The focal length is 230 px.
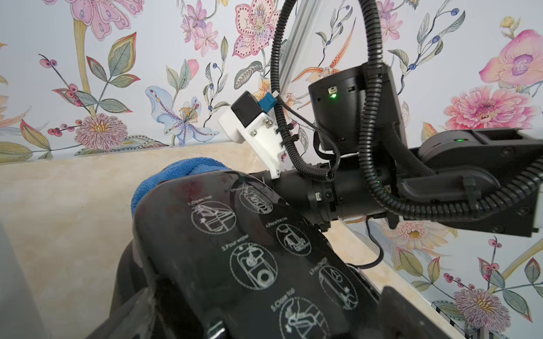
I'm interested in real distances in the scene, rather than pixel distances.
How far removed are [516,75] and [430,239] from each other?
1.118 feet

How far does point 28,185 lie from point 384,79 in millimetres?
504

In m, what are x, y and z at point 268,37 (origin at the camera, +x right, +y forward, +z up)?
(-0.009, 0.622, 0.335)

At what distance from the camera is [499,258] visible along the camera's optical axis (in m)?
0.46

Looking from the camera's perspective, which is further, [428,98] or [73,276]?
[428,98]

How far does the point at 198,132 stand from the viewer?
636mm

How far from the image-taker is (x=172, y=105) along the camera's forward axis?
0.54 m

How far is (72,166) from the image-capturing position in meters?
0.41

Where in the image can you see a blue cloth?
[175, 175]

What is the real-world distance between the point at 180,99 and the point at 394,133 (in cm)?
50.1

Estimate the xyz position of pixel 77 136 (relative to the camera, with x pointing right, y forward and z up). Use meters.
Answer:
(-0.378, 0.436, 0.060)

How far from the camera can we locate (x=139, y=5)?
39.4 centimetres

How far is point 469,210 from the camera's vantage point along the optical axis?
141 millimetres

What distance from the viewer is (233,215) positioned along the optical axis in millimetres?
141

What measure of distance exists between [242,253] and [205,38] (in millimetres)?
515

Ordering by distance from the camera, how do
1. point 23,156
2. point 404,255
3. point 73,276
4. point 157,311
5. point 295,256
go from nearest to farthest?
point 157,311
point 295,256
point 73,276
point 23,156
point 404,255

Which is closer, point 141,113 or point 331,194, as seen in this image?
point 331,194

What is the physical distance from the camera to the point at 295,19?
2.104ft
